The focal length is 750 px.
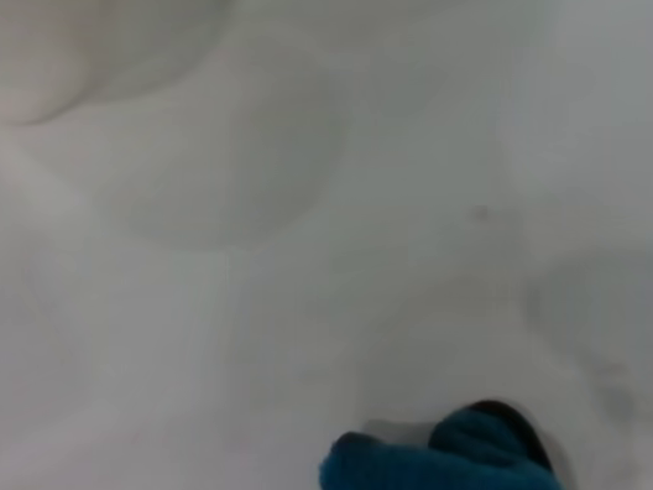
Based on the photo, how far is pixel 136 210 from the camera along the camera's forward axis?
0.677 ft

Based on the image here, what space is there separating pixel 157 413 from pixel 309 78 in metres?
0.101

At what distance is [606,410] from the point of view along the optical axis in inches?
8.12

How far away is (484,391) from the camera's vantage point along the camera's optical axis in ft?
0.678

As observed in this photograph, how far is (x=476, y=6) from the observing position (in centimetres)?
21.0

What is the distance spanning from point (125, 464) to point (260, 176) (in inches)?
3.39

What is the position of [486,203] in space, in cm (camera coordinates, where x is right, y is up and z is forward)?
(4.5, 1.2, 21.0)

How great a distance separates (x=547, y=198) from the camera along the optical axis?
0.689 ft

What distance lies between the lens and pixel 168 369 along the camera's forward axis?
20.4cm

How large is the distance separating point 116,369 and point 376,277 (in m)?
0.075

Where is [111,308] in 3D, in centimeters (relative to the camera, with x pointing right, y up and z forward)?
(-5.8, -1.7, 20.5)

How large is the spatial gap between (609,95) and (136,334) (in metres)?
0.146

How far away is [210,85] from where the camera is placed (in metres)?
0.207

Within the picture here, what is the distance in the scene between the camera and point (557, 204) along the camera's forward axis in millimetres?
210

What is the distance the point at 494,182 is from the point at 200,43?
8.9cm

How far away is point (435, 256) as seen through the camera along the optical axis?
0.209 m

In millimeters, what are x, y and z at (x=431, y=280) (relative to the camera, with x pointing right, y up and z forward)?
(29, -10, 208)

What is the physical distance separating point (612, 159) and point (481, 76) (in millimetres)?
43
